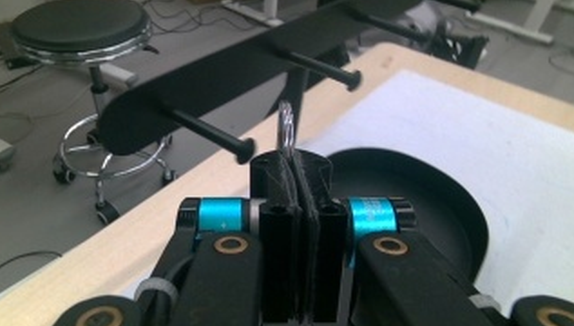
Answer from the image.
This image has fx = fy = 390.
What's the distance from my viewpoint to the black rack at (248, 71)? 164 millimeters
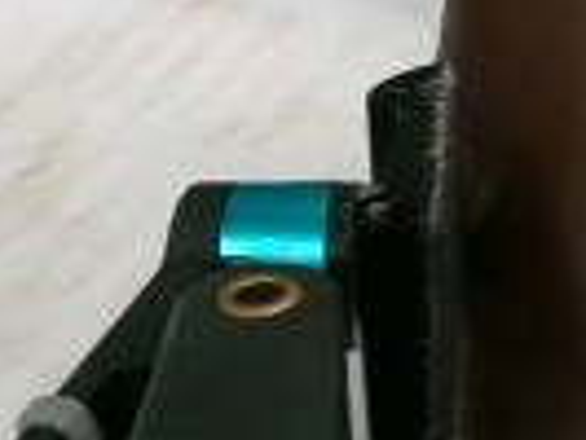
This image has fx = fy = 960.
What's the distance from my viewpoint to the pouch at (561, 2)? 123 millimeters
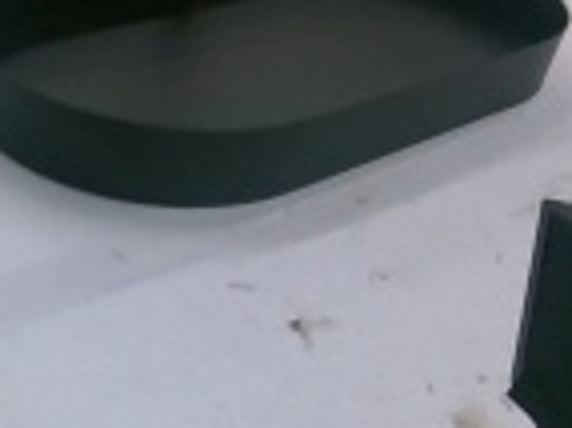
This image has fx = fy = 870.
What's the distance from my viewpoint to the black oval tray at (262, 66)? 390 millimeters
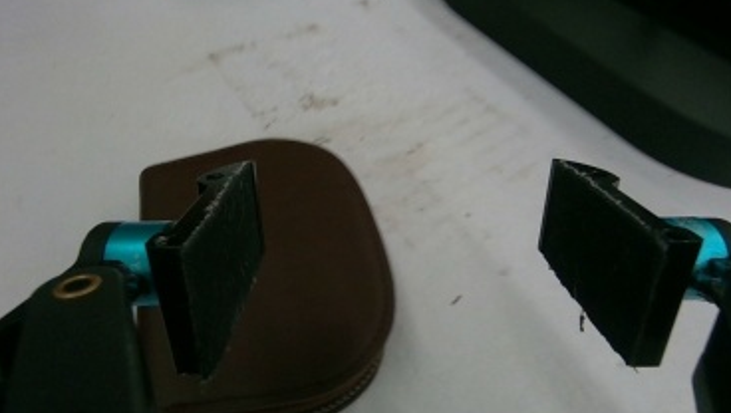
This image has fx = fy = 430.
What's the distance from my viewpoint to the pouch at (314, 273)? 160 millimeters
